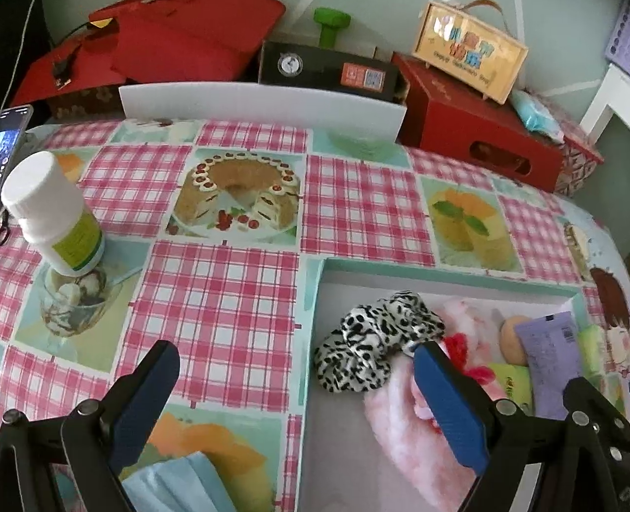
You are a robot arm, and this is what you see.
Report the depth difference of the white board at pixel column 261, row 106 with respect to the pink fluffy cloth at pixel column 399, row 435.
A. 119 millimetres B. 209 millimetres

B

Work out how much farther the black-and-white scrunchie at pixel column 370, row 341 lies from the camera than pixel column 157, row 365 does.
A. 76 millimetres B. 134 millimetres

A

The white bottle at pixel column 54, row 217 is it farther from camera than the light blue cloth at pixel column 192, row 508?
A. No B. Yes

B

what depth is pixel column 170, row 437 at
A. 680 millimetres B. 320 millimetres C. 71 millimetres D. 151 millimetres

D

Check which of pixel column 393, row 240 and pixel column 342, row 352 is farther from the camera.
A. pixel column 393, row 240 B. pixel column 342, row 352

A

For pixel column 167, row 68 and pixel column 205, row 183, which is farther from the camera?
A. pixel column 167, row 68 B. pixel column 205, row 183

A

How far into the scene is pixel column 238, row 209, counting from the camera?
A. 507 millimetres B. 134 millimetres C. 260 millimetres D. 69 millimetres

C

